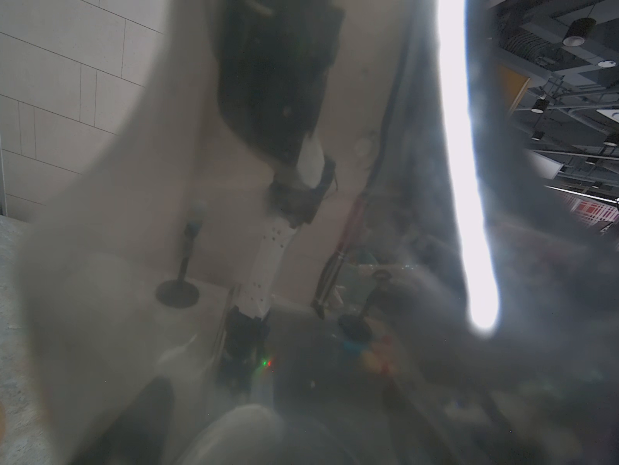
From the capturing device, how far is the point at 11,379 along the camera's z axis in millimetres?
334

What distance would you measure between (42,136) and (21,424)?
0.63 m

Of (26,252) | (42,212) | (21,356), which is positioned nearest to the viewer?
(21,356)

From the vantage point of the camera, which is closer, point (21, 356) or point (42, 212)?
point (21, 356)

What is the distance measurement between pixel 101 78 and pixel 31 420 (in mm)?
658

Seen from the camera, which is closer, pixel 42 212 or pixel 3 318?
pixel 3 318

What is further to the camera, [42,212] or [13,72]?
[42,212]

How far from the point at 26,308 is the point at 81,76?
1.646ft

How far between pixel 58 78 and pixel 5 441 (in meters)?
0.69

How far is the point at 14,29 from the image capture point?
0.51 meters

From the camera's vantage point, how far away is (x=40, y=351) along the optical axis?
364 mm

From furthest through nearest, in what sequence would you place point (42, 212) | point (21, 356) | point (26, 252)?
point (42, 212) > point (26, 252) > point (21, 356)

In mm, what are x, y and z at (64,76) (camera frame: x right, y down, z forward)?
(-579, -346, 559)

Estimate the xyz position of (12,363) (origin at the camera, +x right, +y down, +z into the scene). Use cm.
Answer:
(-47.6, 19.6, 35.0)

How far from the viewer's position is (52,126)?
58.6cm

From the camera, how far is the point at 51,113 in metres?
0.58

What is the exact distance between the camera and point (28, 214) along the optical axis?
0.64 meters

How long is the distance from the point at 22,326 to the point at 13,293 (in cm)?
9.8

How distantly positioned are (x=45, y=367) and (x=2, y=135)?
0.60m

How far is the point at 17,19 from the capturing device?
0.51m

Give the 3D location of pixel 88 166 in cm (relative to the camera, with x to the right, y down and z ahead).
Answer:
(-59.2, -16.5, 63.1)

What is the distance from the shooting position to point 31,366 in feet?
1.18

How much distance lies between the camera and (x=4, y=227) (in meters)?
0.57
